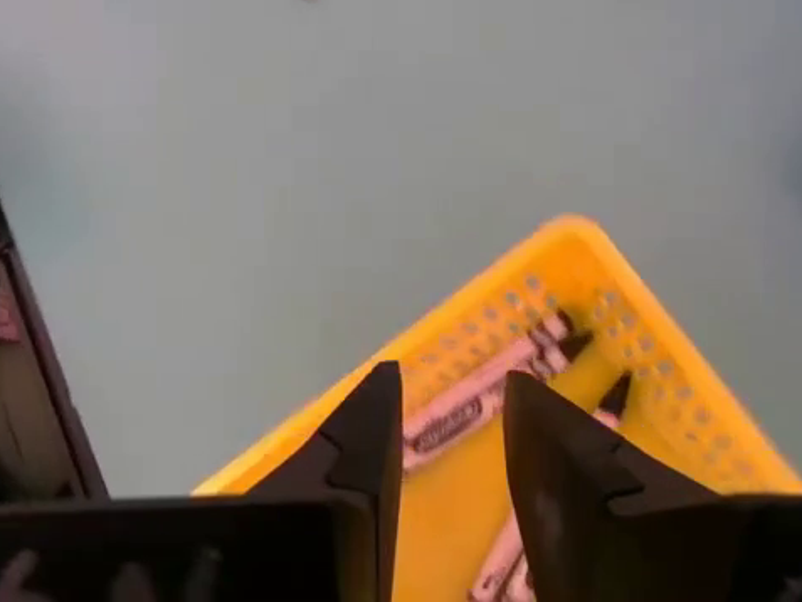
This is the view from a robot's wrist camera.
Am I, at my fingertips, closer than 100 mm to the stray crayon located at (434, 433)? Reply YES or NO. YES
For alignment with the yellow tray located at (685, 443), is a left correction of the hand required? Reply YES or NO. NO
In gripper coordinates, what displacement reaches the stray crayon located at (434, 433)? 1 mm left, 46 mm down and 56 mm forward
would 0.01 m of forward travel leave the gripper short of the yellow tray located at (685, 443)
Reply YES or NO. YES
